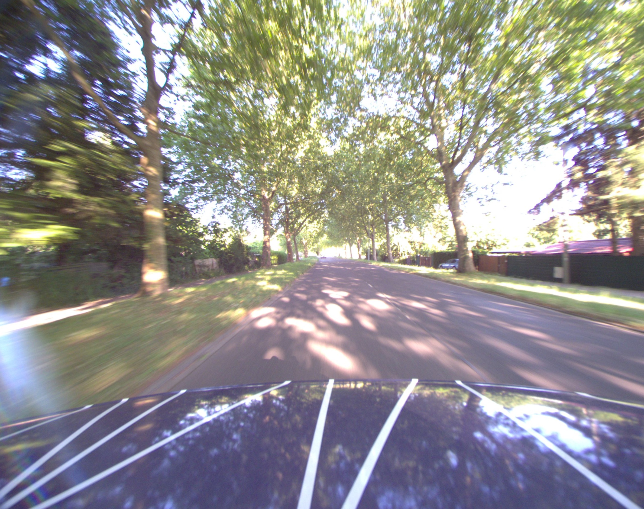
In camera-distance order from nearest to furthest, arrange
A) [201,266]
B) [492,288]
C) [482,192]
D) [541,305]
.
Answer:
[541,305], [492,288], [482,192], [201,266]

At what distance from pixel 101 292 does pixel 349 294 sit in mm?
11882

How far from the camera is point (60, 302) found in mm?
10116

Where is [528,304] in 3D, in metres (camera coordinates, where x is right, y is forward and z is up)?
(6.01, 6.90, -1.45)

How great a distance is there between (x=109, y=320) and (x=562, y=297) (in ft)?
45.0

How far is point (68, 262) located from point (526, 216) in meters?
25.3

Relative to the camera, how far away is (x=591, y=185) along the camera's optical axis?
1457 cm

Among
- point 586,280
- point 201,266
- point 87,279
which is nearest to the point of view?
point 87,279

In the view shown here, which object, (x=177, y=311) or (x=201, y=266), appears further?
(x=201, y=266)

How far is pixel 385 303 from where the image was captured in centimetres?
786

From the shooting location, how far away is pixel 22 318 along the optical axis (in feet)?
29.0

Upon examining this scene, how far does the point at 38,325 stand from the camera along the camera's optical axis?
25.8 ft

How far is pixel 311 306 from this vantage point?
7700 millimetres

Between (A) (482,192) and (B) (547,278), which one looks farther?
(A) (482,192)

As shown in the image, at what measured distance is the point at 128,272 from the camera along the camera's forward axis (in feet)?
44.1

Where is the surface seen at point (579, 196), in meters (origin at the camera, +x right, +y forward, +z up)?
(15.31, 14.03, 3.42)

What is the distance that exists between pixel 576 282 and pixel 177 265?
2428 centimetres

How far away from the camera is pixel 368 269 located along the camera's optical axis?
22781 mm

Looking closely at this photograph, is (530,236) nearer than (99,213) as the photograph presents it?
No

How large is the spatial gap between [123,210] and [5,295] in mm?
5573

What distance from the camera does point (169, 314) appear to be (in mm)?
6274

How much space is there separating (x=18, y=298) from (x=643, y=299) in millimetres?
22766

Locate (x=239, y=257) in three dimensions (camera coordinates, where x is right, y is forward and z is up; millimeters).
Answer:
(-8361, 25570, -328)
